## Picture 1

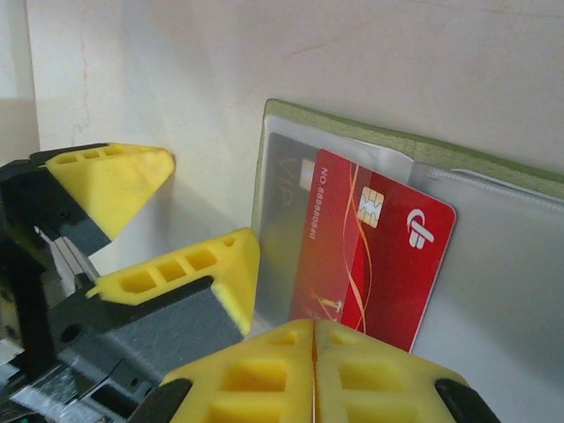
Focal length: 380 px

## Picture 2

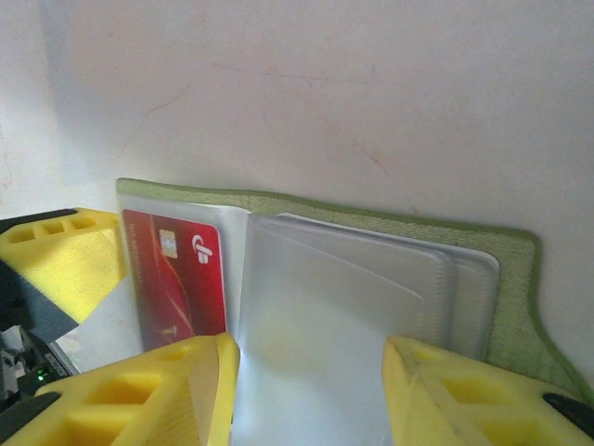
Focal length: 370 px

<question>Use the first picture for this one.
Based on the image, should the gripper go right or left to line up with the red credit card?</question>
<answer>right</answer>
